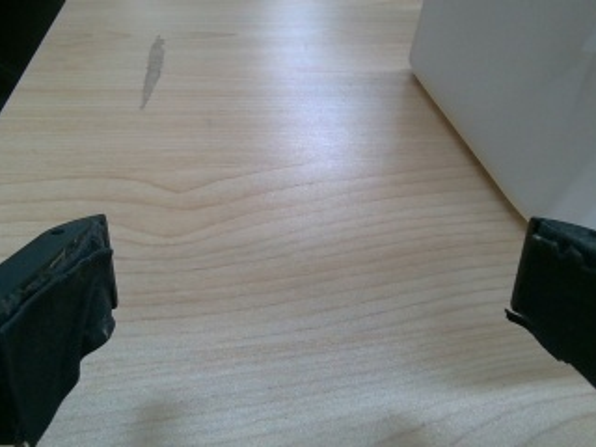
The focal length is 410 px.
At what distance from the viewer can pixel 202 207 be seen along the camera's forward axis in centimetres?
16.5

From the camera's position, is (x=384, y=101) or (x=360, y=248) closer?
(x=360, y=248)

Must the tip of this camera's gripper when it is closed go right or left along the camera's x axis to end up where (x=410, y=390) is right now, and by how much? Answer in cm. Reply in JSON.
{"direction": "right", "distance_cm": 3.1}

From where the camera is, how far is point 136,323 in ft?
0.416

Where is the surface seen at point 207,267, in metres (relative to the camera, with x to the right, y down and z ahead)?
(-0.033, 0.016, 0.145)

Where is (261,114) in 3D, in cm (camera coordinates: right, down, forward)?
(-2.0, -5.8, 21.6)

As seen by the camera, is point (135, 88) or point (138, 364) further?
point (135, 88)

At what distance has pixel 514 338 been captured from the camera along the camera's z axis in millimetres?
139

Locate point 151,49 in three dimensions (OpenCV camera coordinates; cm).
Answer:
(-9.5, -11.3, 25.5)

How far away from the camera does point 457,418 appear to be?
119mm

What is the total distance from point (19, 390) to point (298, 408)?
7.7cm

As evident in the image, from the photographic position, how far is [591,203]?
15.0 cm

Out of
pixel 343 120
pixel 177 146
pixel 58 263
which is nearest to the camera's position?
pixel 58 263

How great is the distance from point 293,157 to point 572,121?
10.9 centimetres

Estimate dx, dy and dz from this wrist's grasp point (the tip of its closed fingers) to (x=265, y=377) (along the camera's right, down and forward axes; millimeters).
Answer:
(-12, 44, 8)

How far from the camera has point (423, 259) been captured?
15.8cm

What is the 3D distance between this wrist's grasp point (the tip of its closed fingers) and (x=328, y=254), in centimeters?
4.5

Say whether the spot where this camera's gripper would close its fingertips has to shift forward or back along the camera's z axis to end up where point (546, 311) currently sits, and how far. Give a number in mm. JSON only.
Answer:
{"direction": "back", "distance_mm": 28}

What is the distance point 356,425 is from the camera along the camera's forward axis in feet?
0.374

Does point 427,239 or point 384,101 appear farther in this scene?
point 384,101

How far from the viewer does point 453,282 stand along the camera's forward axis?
0.152m

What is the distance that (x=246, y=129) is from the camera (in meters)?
0.205

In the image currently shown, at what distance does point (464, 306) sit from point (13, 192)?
181 millimetres

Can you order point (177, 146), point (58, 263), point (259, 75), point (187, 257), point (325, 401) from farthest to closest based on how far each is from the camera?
point (259, 75) → point (177, 146) → point (187, 257) → point (325, 401) → point (58, 263)

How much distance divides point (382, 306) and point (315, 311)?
2.4 centimetres

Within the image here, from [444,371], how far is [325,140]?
121 millimetres

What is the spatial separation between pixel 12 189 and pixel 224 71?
0.136 meters
